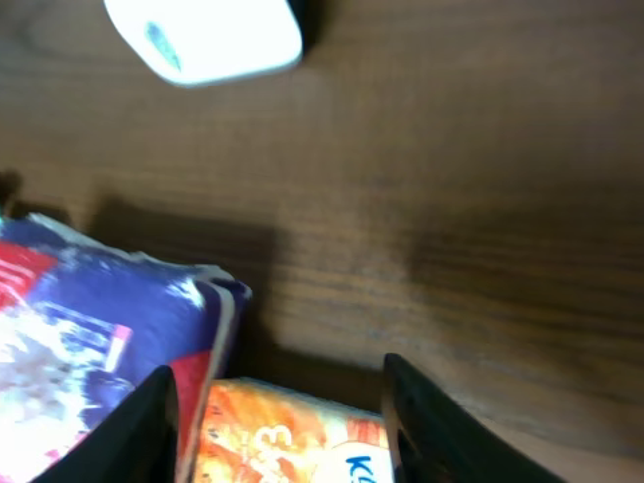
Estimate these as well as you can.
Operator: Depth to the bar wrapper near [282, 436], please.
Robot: roughly 14.2 cm
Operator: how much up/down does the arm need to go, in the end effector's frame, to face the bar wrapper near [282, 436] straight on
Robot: down: 4.7 cm
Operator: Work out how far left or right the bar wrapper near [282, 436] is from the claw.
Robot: right: 0.5 cm
